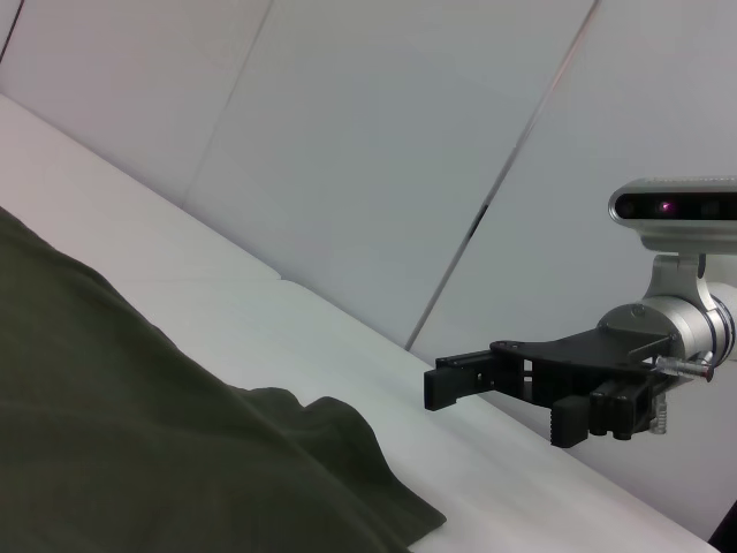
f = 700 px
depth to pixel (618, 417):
35.8 cm
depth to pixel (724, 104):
74.7 cm
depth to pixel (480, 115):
84.6 cm
